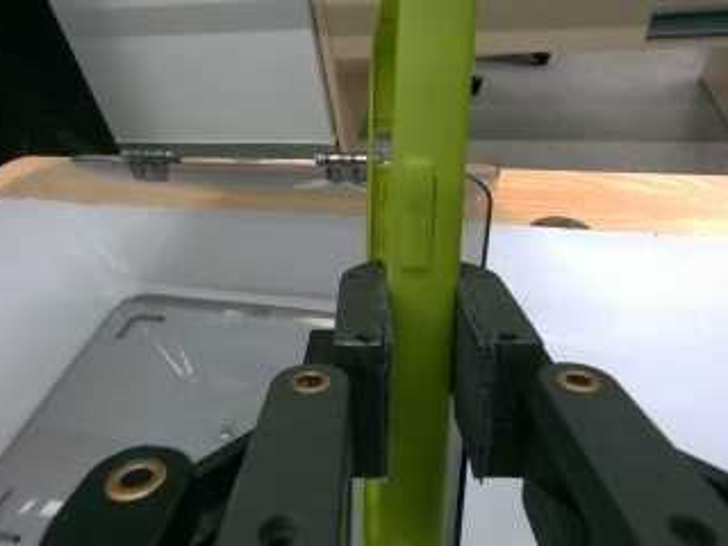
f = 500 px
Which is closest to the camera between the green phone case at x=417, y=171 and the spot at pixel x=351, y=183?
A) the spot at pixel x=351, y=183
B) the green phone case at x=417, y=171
B
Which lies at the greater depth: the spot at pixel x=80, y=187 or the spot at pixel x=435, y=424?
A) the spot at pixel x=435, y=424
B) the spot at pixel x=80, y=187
B
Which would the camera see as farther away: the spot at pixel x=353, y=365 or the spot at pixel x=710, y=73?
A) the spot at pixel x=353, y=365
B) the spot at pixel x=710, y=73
B
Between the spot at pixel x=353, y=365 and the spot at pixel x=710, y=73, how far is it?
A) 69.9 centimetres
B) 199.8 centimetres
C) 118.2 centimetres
B
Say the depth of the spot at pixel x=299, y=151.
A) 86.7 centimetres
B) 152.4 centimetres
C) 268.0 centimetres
B
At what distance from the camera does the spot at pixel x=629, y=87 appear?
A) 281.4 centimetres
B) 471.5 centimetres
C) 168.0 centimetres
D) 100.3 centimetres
C
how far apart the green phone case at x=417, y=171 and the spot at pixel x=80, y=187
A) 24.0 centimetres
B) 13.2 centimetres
A
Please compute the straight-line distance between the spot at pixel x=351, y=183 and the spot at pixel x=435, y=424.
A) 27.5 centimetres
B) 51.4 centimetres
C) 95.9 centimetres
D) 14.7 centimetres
D
